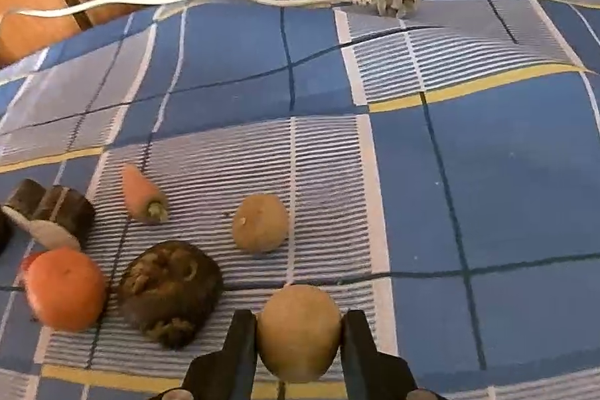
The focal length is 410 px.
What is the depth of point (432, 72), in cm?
21.6
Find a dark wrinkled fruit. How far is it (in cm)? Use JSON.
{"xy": [172, 287], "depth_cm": 15.6}
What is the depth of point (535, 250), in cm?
15.7
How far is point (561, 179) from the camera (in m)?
0.174
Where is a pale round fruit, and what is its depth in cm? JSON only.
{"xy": [297, 331], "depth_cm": 10.4}
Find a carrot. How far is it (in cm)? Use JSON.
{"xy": [146, 202], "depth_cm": 19.9}
